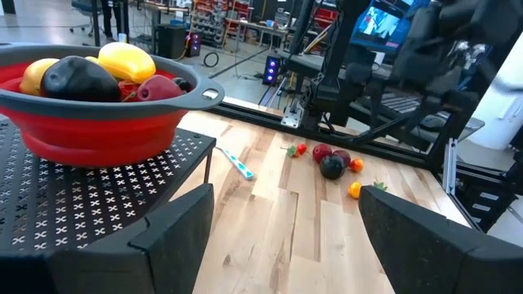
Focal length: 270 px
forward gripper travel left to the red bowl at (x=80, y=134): 90 millimeters
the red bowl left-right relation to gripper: Left
